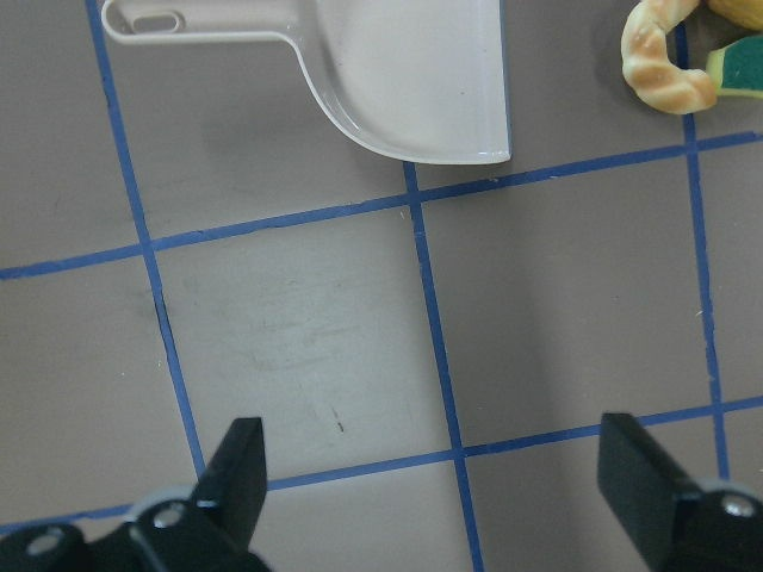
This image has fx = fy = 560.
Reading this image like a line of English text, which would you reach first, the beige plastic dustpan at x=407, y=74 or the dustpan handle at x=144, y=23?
the dustpan handle
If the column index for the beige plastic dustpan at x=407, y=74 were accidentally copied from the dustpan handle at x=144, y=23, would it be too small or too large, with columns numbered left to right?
too small
